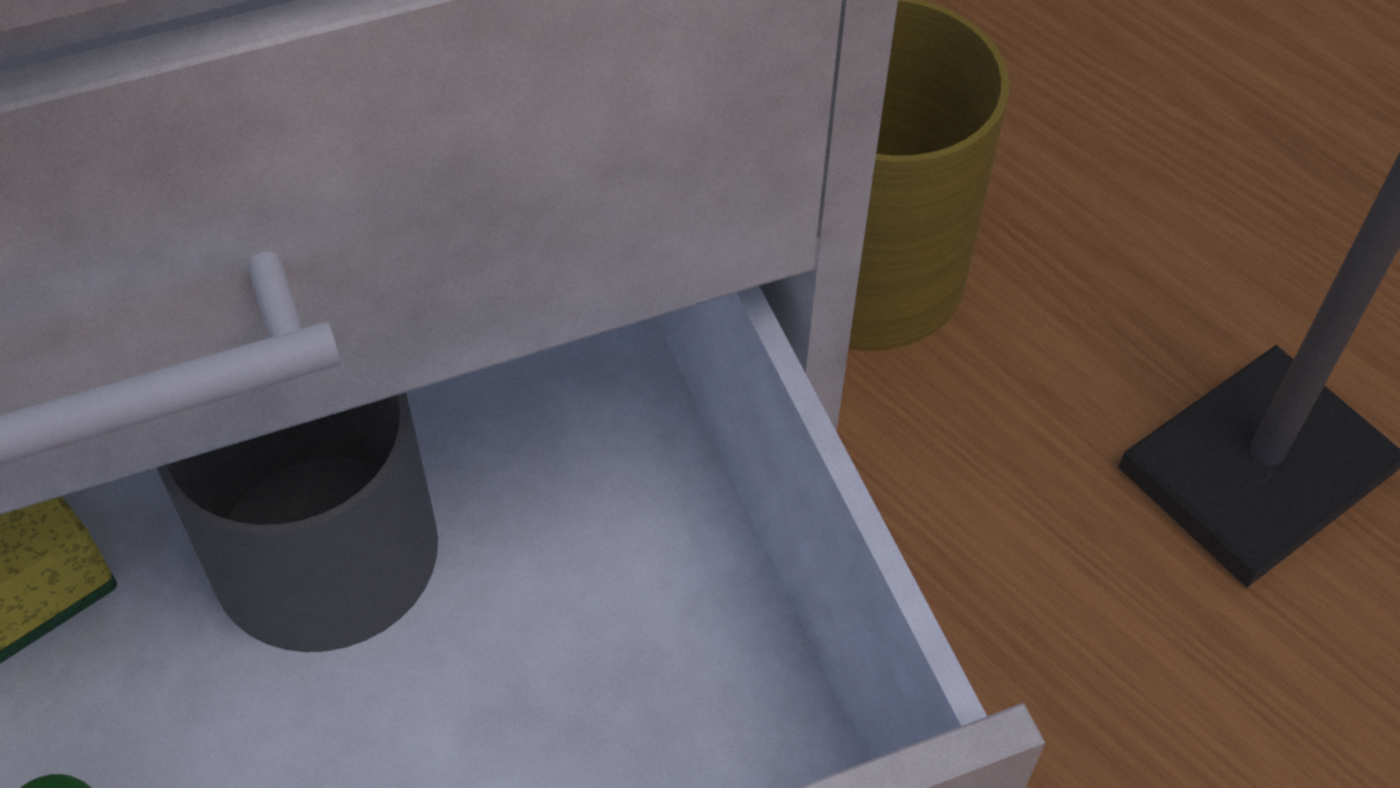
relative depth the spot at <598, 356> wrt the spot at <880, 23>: 224 millimeters
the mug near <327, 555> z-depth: 538 millimeters
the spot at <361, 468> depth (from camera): 626 millimeters
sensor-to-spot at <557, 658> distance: 586 millimeters
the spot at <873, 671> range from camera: 525 millimeters
